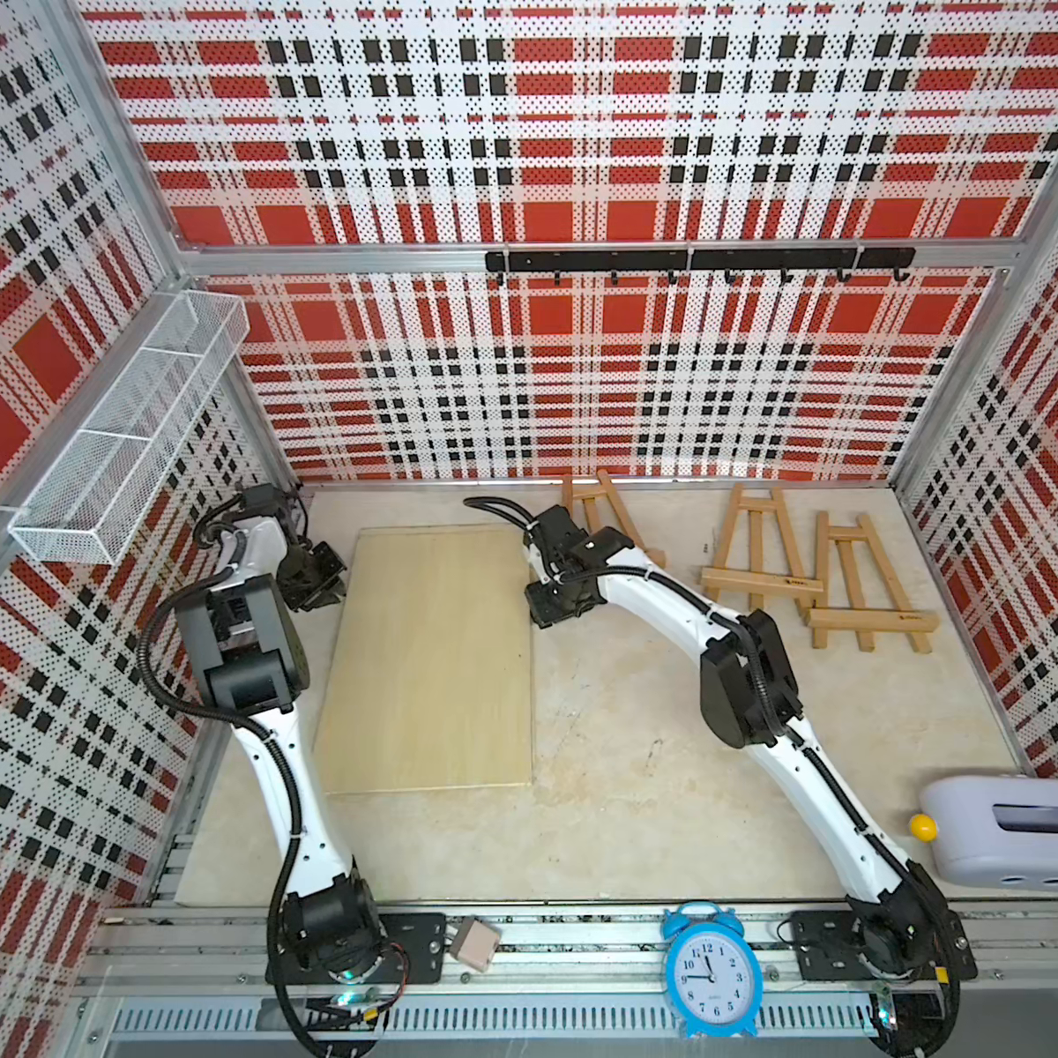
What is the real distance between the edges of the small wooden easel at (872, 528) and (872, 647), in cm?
22.2
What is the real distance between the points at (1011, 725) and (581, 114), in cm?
104.9
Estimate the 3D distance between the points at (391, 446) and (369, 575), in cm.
27.2
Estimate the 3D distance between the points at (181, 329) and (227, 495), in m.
0.266
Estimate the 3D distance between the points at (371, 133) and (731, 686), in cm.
78.5
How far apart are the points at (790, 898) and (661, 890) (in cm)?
16.0
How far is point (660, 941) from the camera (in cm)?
76.3
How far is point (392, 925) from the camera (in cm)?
76.2
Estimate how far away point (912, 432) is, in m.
1.183
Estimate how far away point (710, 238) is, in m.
0.913
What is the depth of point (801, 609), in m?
1.035
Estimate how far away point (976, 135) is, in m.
0.813
